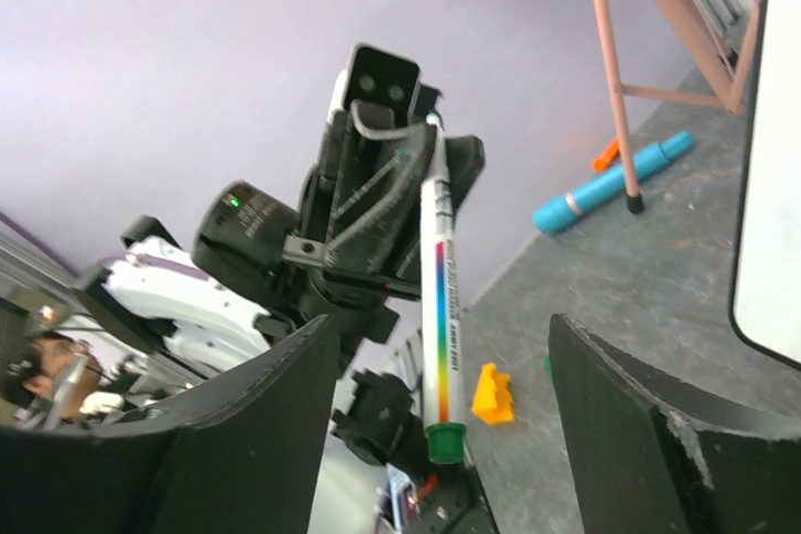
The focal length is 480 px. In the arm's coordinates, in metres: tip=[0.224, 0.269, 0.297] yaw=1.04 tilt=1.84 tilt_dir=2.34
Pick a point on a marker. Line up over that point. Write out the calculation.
Marker: pixel (443, 395)
Where the gripper would land: below the picture
Error right in the picture ~ 0.002 m
Error up in the picture ~ -0.036 m, after correcting for the viewing angle (in raw pixels, the point is above the landing spot)
Picture right, in the arm's axes = (cos(yaw), sin(yaw)) = (cos(1.04), sin(1.04)) = (0.506, 0.862)
Picture up, in the arm's axes = (-sin(yaw), cos(yaw)) = (-0.862, 0.506)
Move = error right * picture right + error up * picture up = 0.002 * (0.506, 0.862) + (-0.036) * (-0.862, 0.506) = (0.032, -0.016) m
Target = tip + move = (0.224, 0.269) + (0.032, -0.016) = (0.256, 0.253) m
Length of the move = sqrt(0.032**2 + (-0.016)**2) = 0.036 m
Lined up before the move (within 0.02 m)? 0.036 >= 0.02, so no
